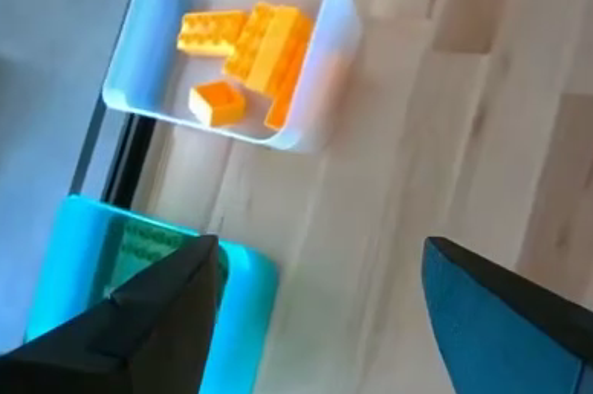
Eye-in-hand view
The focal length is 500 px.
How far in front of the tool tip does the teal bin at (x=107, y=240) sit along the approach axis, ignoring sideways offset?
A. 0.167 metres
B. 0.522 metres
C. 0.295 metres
C
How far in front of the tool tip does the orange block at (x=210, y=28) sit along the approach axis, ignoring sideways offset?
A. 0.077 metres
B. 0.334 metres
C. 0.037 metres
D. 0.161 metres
B
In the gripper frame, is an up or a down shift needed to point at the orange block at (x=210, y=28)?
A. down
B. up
B
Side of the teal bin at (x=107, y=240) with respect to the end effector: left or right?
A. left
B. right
A
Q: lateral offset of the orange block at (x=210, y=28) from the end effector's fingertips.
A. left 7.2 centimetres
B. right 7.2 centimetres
A
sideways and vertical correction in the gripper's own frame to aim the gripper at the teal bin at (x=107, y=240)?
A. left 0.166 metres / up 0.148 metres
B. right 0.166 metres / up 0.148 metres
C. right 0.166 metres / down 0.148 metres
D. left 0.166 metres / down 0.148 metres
D
